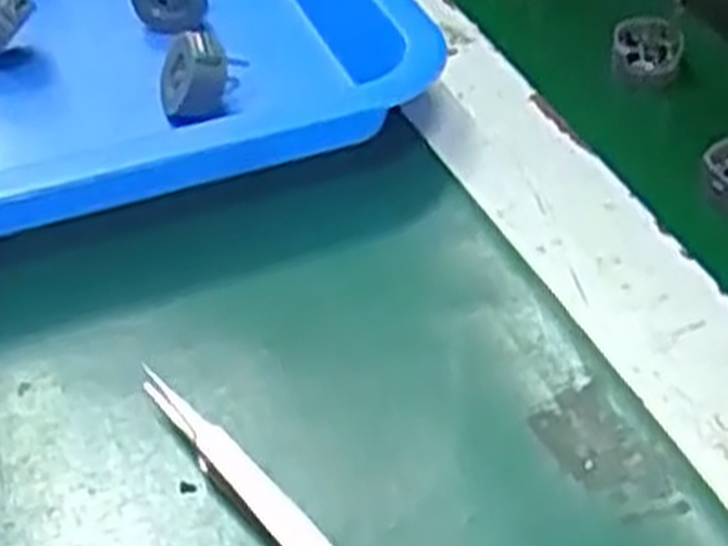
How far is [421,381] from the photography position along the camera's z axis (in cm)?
32.8

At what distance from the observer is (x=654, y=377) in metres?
0.328

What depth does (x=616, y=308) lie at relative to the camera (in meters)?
0.347

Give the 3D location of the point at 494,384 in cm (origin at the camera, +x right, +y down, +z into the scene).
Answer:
(3.5, 3.0, 32.0)

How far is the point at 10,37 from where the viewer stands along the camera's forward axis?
452 millimetres

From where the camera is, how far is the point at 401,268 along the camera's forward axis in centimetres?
36.2

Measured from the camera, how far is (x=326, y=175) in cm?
40.4

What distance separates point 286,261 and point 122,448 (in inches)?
3.33

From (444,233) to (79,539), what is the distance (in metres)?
0.144

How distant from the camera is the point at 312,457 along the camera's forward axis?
314 millimetres

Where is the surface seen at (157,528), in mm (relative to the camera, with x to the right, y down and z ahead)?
(-50, 63, 293)

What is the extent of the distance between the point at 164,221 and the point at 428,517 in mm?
151

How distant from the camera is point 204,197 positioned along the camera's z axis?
0.400 meters

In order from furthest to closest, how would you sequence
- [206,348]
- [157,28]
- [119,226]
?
[157,28] → [119,226] → [206,348]

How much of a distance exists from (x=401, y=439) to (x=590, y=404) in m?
0.050

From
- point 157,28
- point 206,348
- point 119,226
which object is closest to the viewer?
point 206,348

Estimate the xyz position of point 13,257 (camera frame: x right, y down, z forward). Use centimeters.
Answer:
(-11.1, -0.5, 38.1)

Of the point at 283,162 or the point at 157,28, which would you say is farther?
the point at 157,28

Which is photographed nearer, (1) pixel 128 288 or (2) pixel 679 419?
(2) pixel 679 419

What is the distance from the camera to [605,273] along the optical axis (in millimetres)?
361

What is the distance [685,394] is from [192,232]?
162mm

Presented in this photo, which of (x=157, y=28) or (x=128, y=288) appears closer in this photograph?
(x=128, y=288)

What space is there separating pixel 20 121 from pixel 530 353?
21.5 centimetres
